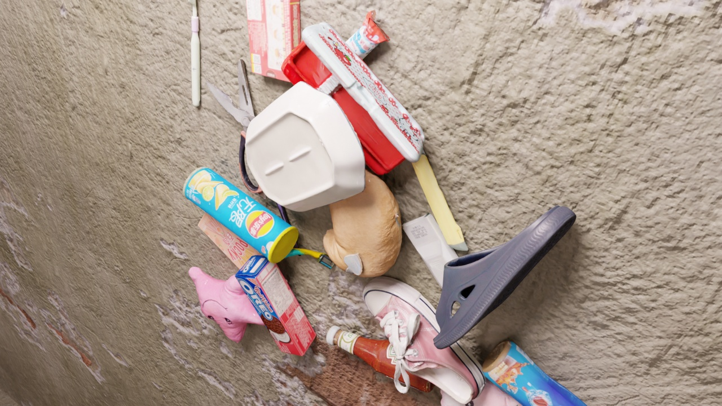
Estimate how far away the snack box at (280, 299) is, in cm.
95.4
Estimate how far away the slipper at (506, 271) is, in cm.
67.8
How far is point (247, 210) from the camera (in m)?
0.858
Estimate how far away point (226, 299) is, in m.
1.013
